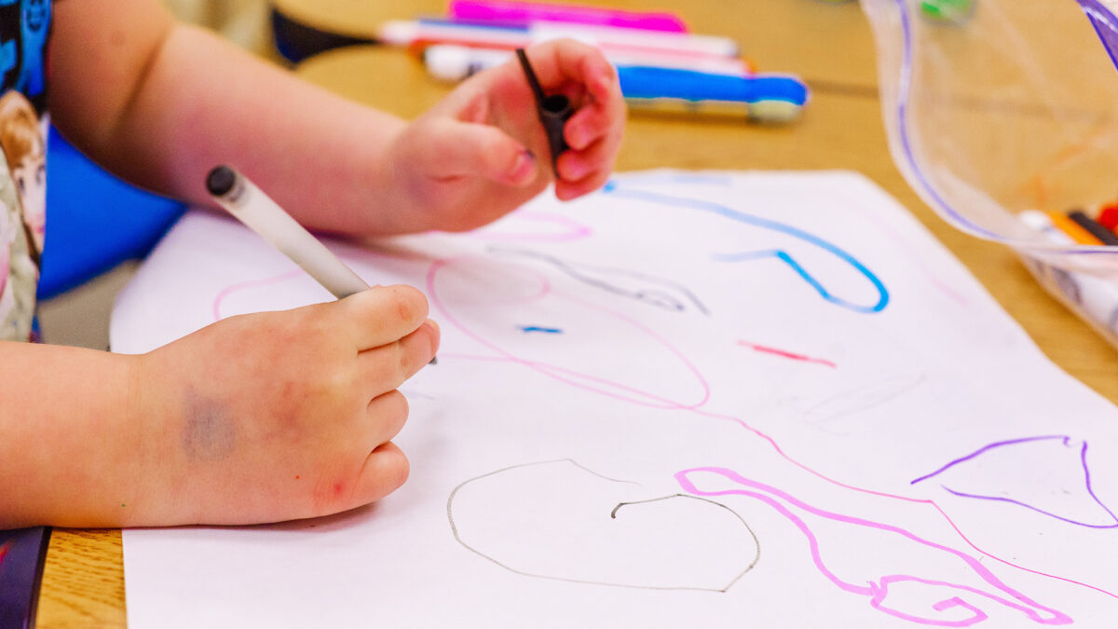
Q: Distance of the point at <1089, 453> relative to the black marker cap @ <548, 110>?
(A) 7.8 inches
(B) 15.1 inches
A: A
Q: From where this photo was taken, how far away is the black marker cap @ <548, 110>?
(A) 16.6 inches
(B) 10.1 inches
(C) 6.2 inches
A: A
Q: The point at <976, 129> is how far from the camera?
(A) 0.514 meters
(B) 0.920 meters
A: A
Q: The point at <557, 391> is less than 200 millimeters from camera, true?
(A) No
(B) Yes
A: A
